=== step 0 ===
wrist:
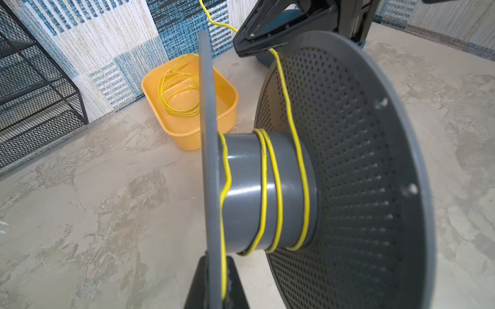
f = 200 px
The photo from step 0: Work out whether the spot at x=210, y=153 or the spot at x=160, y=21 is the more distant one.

The spot at x=160, y=21.

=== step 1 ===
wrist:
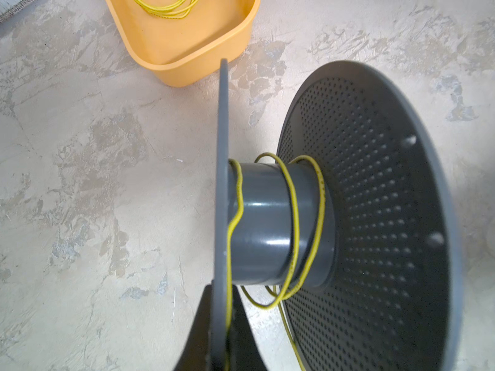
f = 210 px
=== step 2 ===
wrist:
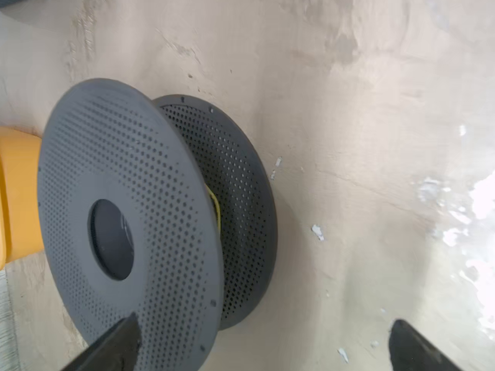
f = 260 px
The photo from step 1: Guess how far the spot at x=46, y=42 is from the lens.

28.6 centimeters.

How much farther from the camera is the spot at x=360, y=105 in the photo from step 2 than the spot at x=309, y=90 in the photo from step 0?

2.7 centimeters.

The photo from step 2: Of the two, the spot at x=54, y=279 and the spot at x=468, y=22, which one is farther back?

The spot at x=54, y=279.

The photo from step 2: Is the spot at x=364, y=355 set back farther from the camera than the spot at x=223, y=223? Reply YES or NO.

NO.

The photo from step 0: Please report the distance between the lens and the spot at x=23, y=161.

43.3 centimeters.

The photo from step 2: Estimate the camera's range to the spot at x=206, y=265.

13.7 centimeters.

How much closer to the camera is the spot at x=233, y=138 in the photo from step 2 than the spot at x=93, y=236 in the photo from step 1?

7.8 centimeters.

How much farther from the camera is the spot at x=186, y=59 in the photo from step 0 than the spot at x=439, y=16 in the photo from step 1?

21.6 centimeters.

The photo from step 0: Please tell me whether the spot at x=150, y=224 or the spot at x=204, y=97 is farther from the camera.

The spot at x=150, y=224.

